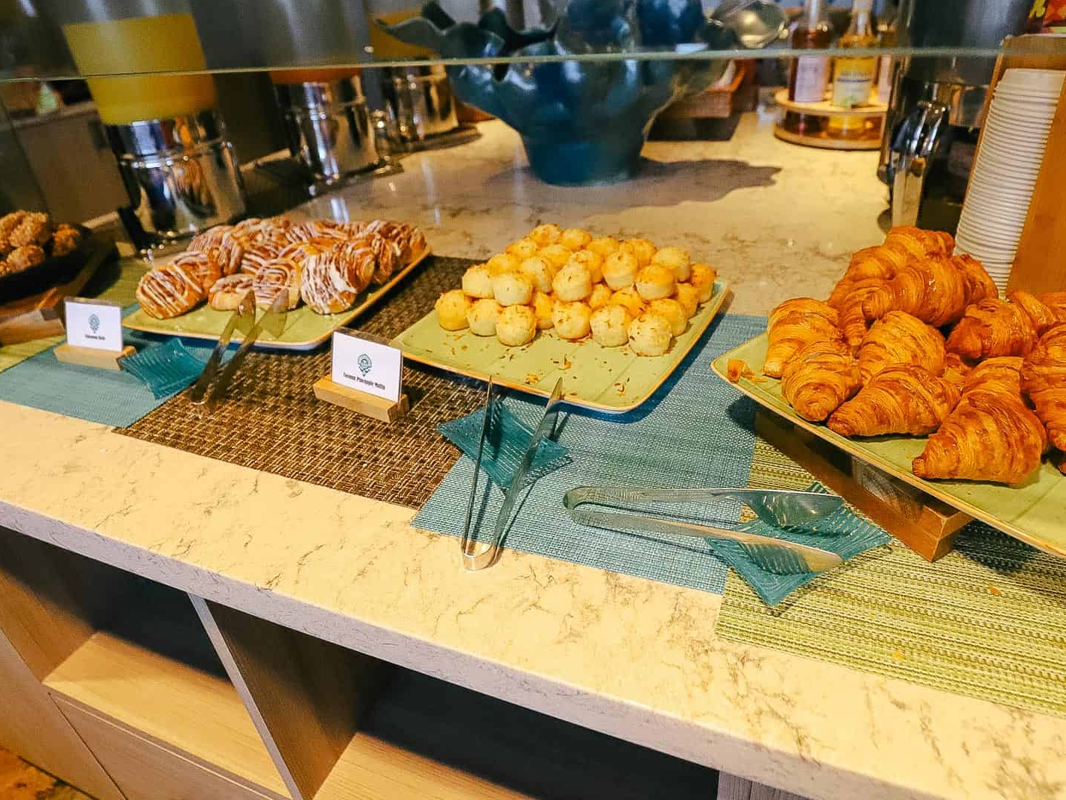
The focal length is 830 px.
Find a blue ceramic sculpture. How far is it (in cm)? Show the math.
Location: (580, 93)
Edges: (397, 37), (724, 66)
Span in pixels = √((724 - 397)² + (66 - 37)²) = 328 px
Physical span ≈ 49.1 cm
Distance from the camera = focal length · physical span / span in pixels = 830 · 49.1 / 328 = 124.2 cm
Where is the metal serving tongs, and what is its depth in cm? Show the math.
Location: (753, 546)
Edges: (562, 497), (839, 556)
Span in pixels = √((839 - 562)² + (556 - 497)²) = 283 px
Physical span ≈ 22.2 cm
Distance from the camera = focal length · physical span / span in pixels = 830 · 22.2 / 283 = 65.1 cm
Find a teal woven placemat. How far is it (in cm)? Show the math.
Location: (631, 458)
Edges: (414, 526), (751, 410)
Span in pixels = √((751 - 414)² + (526 - 410)²) = 356 px
Physical span ≈ 31.8 cm
Distance from the camera = focal length · physical span / span in pixels = 830 · 31.8 / 356 = 74.1 cm
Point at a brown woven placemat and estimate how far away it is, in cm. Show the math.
Location: (333, 432)
Edges: (115, 432), (478, 383)
Span in pixels = √((478 - 115)² + (432 - 383)²) = 366 px
Physical span ≈ 36.4 cm
Distance from the camera = focal length · physical span / span in pixels = 830 · 36.4 / 366 = 82.5 cm
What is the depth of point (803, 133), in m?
1.698
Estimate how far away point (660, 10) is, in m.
1.050
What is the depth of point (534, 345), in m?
0.887
